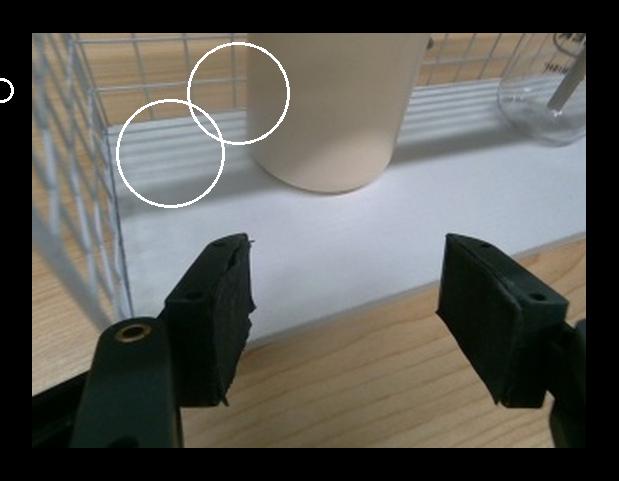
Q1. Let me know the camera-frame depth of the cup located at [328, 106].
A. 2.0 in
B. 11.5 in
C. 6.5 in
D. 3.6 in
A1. C

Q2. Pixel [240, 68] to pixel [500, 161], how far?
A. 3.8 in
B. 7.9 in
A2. B

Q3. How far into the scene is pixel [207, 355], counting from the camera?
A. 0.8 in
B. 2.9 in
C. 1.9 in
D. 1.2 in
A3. B

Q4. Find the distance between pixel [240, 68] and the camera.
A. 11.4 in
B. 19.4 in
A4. A

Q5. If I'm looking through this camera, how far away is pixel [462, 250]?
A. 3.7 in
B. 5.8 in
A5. A

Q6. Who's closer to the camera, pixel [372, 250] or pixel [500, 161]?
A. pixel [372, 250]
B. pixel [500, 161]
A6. A

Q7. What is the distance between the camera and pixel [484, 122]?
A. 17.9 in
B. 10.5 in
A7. B

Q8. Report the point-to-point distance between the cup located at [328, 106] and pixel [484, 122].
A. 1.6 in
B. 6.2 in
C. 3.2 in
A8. B

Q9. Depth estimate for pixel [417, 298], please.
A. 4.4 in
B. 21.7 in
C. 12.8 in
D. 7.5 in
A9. D

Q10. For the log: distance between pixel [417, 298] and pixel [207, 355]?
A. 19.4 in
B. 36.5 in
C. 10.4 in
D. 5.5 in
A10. D

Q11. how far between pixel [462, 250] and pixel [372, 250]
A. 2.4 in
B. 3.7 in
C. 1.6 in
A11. B

